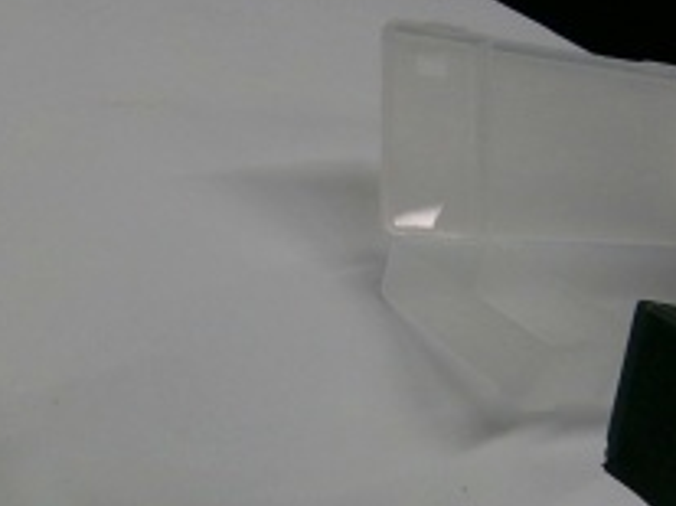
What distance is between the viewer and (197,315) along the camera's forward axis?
0.683 ft

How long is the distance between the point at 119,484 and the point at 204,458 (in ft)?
0.074

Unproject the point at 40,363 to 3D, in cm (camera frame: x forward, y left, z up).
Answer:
(17.2, 7.7, -2.9)

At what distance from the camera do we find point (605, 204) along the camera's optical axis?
28.9 centimetres

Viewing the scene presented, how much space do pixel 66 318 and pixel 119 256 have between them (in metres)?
0.035

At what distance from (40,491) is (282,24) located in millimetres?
366

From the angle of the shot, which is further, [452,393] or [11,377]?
[452,393]

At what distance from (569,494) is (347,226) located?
0.122 metres

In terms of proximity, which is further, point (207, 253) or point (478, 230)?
point (478, 230)

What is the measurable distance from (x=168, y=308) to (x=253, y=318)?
0.087ft

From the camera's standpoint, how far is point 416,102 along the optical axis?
9.62 inches

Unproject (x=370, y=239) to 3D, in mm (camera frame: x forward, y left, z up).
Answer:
(279, -11, 5)

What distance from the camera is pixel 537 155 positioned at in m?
0.269

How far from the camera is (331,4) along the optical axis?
520 millimetres

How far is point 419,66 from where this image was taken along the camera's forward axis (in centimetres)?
24.4

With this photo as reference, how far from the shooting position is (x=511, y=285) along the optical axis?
0.896 ft

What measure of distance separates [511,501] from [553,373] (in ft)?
0.133

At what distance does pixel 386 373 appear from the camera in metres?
0.219

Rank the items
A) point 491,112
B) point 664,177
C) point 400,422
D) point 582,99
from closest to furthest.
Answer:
1. point 400,422
2. point 491,112
3. point 582,99
4. point 664,177

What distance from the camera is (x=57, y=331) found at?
7.21 inches

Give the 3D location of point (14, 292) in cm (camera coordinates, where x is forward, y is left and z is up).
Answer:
(18.9, 9.2, -1.1)

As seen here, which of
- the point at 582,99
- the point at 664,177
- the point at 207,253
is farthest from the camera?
the point at 664,177

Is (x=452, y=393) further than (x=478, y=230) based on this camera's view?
No
